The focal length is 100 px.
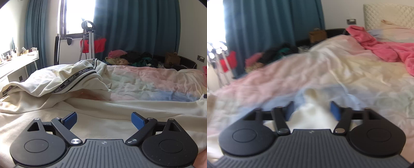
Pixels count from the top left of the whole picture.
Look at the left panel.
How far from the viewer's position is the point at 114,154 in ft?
0.16

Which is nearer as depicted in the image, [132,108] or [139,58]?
[132,108]

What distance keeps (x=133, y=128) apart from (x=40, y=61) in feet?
6.47

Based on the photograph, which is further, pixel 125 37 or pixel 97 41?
pixel 125 37

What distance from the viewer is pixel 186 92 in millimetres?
435

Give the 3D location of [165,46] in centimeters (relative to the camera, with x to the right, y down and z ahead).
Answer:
(119.4, -84.0, 148.2)

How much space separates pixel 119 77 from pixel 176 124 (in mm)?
466

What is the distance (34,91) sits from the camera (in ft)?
0.88

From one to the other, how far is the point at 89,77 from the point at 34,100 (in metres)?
0.22

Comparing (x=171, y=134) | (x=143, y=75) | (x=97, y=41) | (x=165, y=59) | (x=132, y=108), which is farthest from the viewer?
(x=165, y=59)

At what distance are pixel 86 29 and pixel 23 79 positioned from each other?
1.57m

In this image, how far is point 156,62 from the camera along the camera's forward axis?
1.24 metres

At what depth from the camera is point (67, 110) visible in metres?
0.27

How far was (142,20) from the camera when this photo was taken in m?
1.30

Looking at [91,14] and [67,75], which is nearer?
[67,75]

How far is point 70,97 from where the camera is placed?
305 millimetres

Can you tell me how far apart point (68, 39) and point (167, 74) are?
5.587 ft

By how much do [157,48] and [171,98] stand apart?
5.100ft

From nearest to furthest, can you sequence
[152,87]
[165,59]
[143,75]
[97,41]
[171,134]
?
[171,134]
[152,87]
[143,75]
[97,41]
[165,59]

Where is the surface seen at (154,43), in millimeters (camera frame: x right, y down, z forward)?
(928, -838, 1473)

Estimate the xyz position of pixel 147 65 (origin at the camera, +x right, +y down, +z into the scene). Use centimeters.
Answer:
(58.3, -33.0, 120.4)

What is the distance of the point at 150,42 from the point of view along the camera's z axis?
1474mm

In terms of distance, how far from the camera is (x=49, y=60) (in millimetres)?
1669
